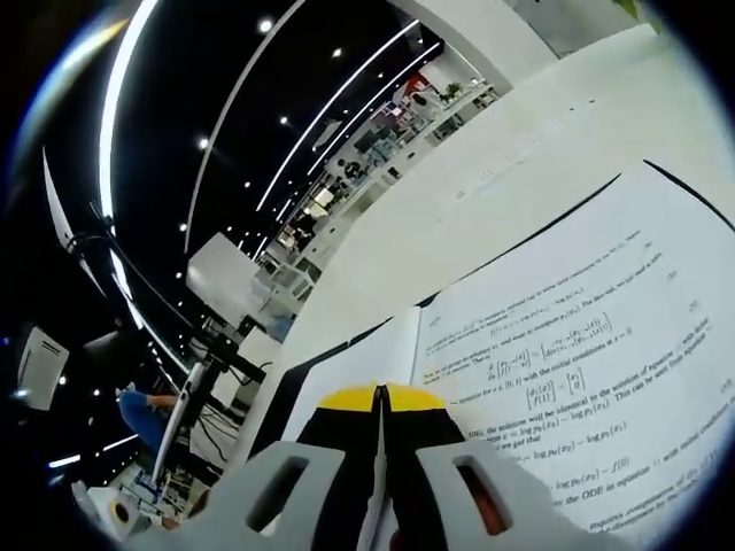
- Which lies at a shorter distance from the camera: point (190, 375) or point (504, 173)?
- point (504, 173)
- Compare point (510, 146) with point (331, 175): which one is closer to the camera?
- point (510, 146)
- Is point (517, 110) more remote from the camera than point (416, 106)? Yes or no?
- no
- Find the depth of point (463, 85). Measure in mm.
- 3752 mm
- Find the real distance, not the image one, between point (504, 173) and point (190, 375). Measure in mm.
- 525 mm
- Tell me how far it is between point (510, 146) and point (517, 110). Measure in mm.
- 214 mm
